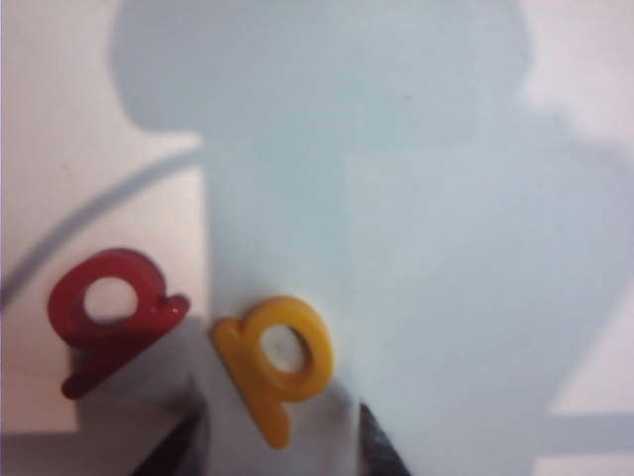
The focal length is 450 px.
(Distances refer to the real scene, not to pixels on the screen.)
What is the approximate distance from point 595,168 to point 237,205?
0.076m

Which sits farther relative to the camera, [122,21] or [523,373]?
[523,373]

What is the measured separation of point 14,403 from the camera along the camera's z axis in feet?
0.333

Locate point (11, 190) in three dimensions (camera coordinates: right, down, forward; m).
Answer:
(-0.062, -0.009, 0.091)

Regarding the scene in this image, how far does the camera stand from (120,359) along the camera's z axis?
0.317 ft

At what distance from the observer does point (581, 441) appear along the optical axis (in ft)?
0.369

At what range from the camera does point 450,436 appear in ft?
0.360

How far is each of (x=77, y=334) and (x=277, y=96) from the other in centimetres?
6.5

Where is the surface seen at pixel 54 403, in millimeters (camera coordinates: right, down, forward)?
(-60, 38, 102)

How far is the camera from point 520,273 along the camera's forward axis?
10.1cm

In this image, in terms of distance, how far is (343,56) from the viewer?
0.088 metres

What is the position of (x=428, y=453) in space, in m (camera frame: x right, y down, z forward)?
(0.026, 0.053, 0.111)

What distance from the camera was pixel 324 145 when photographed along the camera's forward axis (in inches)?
3.63

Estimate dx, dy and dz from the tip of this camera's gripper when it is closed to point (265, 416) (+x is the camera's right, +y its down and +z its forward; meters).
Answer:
(-0.004, 0.004, 0.007)

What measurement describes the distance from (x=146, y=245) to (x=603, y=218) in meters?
0.099

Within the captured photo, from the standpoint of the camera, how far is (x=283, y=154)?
0.302 ft

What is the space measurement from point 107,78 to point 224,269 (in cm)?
4.4

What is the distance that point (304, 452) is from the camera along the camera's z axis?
0.108m

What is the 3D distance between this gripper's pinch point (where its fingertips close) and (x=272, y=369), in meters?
0.010

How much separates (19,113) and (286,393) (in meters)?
0.079

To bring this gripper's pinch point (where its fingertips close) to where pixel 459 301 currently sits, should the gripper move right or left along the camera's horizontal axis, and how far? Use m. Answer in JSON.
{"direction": "right", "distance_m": 0.040}

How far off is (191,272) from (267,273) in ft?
0.053
